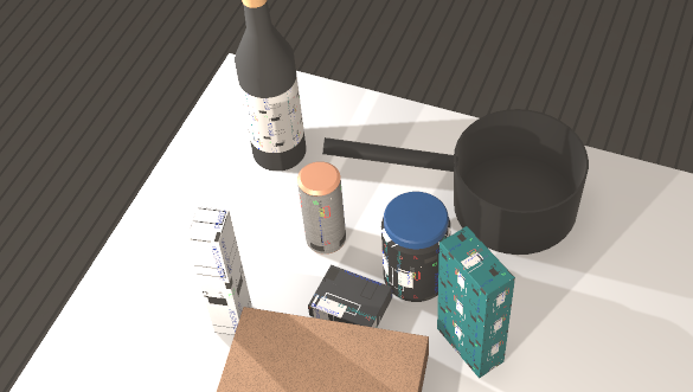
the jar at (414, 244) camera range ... 1.22 m
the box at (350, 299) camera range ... 1.30 m
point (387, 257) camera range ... 1.27 m
